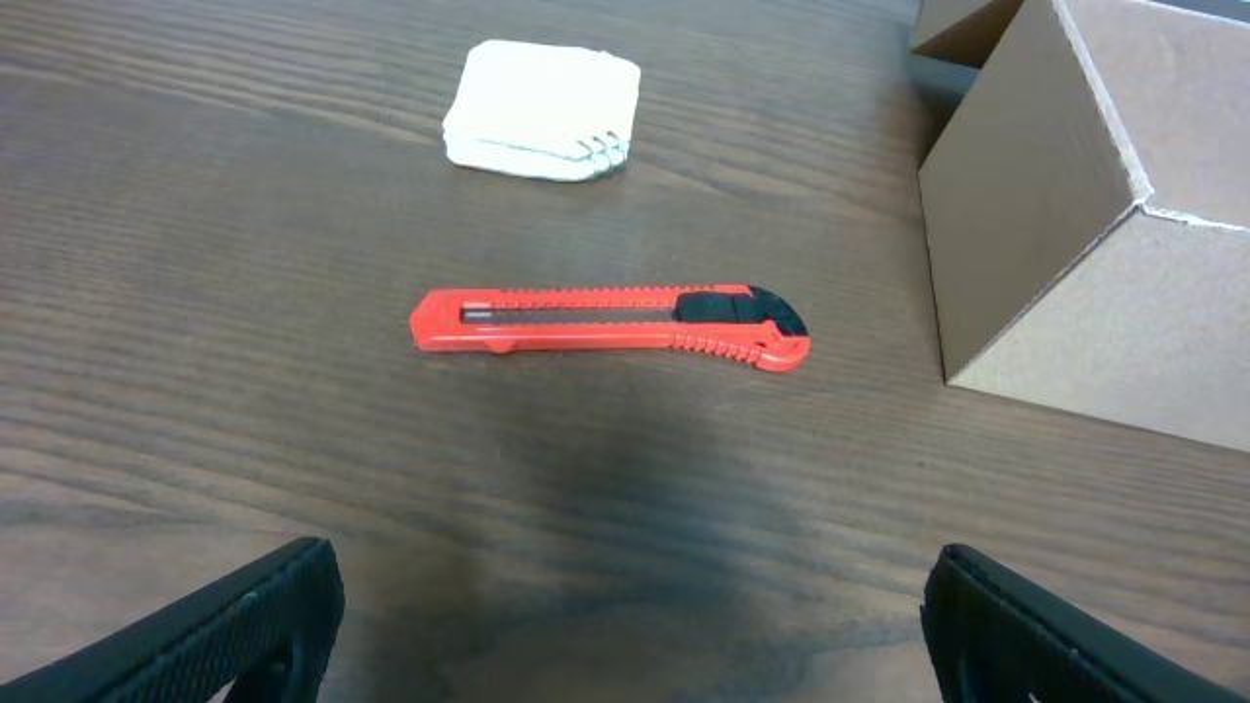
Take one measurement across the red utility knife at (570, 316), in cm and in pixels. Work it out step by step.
Physical size ≈ 14.3 cm
Edges: (419, 308), (805, 331)
Apparent size = sqrt((805 - 419)^2 + (331 - 308)^2) = 387 px
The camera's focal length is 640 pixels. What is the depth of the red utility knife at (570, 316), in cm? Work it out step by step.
Depth = focal length * physical size / apparent size = 640 * 14.3 / 387 = 23.6 cm
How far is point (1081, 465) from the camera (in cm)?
24.0
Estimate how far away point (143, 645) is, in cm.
6.2
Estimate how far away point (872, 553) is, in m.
0.209
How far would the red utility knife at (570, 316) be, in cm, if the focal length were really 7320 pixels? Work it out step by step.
Depth = focal length * physical size / apparent size = 7320 * 14.3 / 387 = 270.5 cm
